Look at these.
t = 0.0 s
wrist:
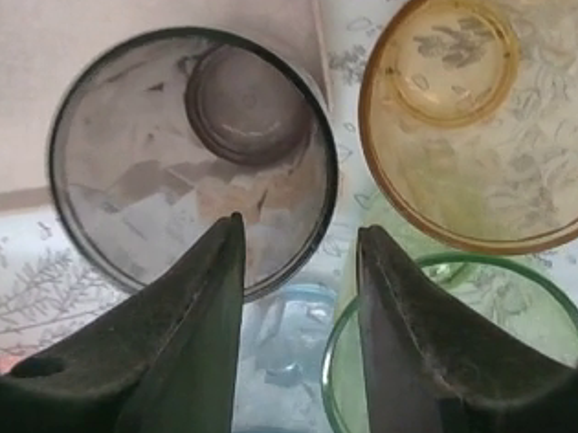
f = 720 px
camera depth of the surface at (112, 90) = 205 millimetres
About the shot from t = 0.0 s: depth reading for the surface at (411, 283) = 108 millimetres
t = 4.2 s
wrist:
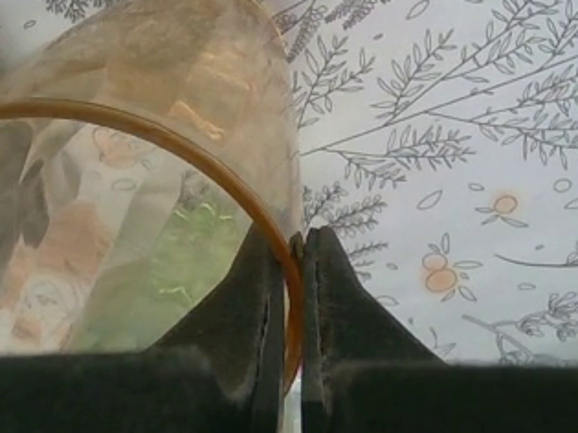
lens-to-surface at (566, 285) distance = 298 millimetres
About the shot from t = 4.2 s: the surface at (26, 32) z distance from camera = 250 millimetres
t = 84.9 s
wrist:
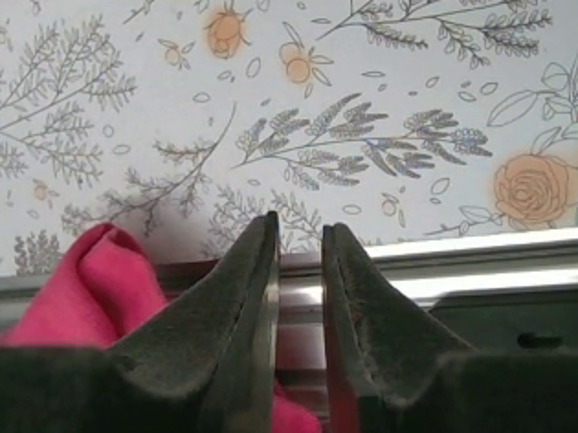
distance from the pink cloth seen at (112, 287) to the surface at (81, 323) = 20 millimetres
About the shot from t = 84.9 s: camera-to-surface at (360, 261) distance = 118 millimetres
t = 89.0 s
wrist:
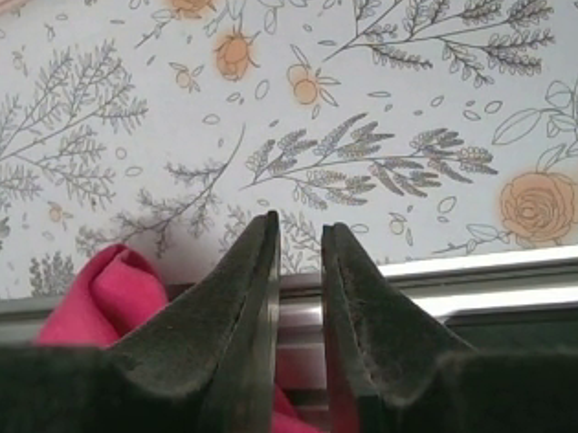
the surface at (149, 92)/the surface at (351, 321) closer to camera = The surface at (351, 321)
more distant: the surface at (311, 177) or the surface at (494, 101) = The surface at (311, 177)
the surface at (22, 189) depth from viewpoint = 402 millimetres
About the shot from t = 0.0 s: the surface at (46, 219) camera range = 368 millimetres
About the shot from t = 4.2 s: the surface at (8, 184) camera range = 168 millimetres
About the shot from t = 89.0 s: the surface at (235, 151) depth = 324 millimetres
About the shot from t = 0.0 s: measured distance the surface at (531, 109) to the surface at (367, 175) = 82 millimetres
